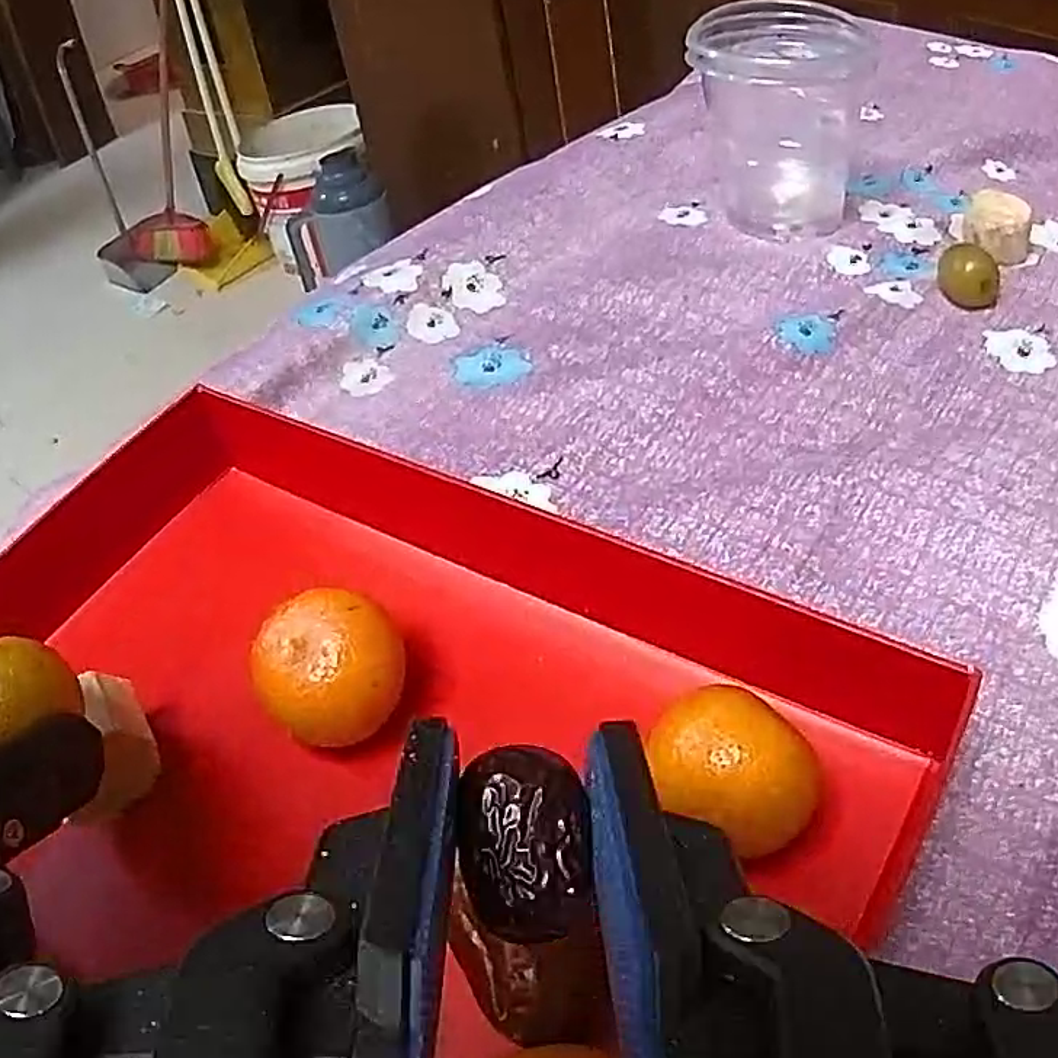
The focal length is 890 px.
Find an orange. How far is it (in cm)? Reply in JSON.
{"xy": [324, 654], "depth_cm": 18.8}
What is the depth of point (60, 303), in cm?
214.6
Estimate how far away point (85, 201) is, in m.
2.681
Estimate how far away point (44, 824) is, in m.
0.136
